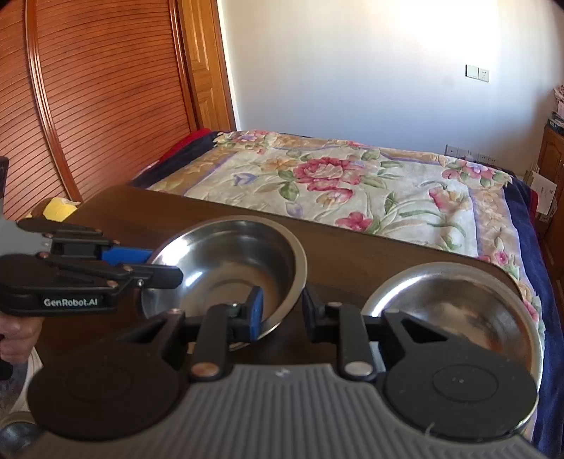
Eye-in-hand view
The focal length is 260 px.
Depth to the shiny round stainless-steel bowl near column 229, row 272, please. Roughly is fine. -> Approximately 182 millimeters
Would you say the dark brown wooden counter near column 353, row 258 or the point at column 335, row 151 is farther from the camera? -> The point at column 335, row 151
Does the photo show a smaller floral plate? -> No
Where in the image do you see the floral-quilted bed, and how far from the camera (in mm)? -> column 353, row 184, 851 millimeters
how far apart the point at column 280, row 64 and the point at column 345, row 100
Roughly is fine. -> Approximately 568 millimeters
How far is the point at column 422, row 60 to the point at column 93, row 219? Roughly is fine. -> Approximately 1828 millimeters
